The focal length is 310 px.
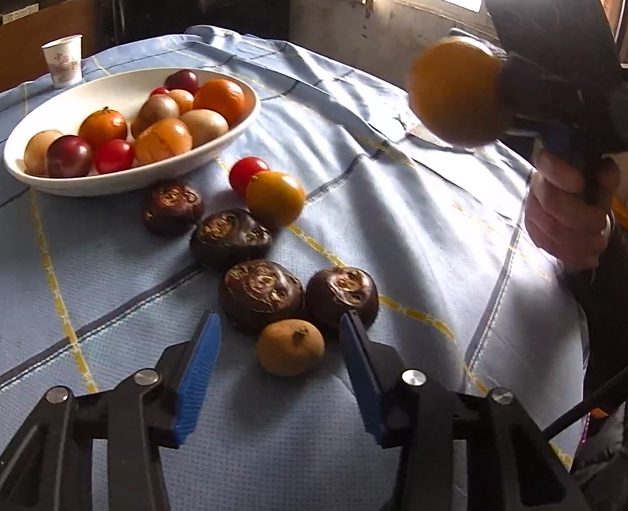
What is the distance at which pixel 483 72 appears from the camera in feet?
0.219

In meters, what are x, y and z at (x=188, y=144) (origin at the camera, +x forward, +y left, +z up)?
(0.197, 0.088, 0.079)

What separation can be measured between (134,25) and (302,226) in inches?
50.91

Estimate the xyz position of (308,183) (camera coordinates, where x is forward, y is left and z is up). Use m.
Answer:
(0.250, 0.004, 0.059)

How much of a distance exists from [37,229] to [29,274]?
44 millimetres

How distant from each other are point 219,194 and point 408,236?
0.468ft

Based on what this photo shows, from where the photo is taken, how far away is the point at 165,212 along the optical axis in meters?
0.174

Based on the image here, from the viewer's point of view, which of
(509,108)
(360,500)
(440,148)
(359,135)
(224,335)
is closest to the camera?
(509,108)

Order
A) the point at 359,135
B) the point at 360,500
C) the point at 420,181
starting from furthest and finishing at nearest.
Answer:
the point at 359,135 > the point at 420,181 > the point at 360,500

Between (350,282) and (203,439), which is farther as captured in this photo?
(350,282)

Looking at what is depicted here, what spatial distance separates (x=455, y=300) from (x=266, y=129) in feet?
0.786

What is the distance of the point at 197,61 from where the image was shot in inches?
17.23

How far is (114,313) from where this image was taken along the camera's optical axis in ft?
0.469

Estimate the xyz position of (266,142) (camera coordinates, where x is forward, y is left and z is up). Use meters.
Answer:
(0.280, 0.044, 0.108)

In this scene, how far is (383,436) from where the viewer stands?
0.220 feet

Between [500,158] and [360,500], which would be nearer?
[360,500]

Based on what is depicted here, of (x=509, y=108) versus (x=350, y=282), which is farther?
(x=350, y=282)

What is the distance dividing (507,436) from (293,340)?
93mm

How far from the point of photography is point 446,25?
1.048 m

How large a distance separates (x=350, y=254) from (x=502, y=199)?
216mm

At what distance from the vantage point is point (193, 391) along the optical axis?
77 millimetres

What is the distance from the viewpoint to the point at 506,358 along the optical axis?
15.3 cm

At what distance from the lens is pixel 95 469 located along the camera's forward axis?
87 mm
